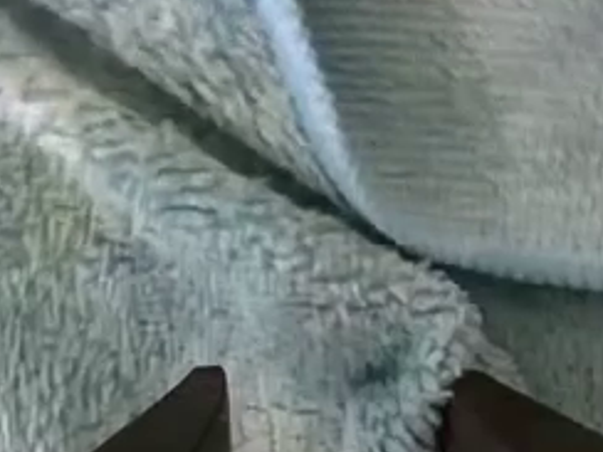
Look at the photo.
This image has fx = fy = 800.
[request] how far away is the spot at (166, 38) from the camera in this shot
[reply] around 0.106 metres
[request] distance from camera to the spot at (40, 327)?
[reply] around 0.117 metres
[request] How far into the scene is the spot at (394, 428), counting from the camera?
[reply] around 0.110 metres
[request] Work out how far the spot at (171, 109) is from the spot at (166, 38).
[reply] around 0.011 metres
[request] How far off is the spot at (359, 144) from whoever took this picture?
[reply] around 0.106 metres
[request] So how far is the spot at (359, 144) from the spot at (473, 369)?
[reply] around 0.033 metres
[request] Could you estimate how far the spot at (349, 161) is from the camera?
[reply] around 0.106 metres
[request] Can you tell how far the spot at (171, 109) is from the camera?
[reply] around 0.112 metres
